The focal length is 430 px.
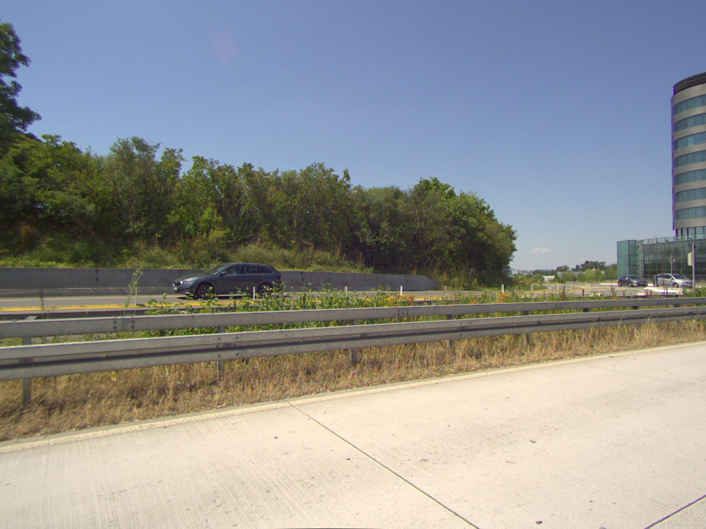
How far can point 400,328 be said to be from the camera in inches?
263

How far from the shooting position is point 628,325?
10.1 m

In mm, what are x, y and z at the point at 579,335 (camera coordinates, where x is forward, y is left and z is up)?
(9142, -4635, -1402)

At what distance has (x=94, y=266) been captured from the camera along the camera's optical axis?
17.6 m

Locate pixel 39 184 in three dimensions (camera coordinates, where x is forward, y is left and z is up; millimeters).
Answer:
(19463, 14497, 3540)

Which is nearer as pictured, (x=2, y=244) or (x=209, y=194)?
(x=2, y=244)

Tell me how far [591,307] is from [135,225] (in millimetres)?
19319

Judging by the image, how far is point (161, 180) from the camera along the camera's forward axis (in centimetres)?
2284

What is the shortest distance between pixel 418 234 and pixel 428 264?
3.13 meters

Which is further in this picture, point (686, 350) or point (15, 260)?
point (15, 260)

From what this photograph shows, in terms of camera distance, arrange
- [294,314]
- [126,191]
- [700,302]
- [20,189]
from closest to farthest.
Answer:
[294,314] < [700,302] < [20,189] < [126,191]

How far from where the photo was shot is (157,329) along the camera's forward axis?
225 inches

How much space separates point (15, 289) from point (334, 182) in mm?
18127

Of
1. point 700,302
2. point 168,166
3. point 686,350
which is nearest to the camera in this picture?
point 686,350

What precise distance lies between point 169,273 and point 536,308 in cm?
1576

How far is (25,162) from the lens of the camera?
715 inches

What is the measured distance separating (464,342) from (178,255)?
55.1 feet

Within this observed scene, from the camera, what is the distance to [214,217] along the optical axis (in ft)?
76.0

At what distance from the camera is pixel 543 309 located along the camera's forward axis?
929 centimetres

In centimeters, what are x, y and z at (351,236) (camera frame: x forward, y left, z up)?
(2986, 11, 188)

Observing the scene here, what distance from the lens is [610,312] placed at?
9.87 metres

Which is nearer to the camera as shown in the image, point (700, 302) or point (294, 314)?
point (294, 314)

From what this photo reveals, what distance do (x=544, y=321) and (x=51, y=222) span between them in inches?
803
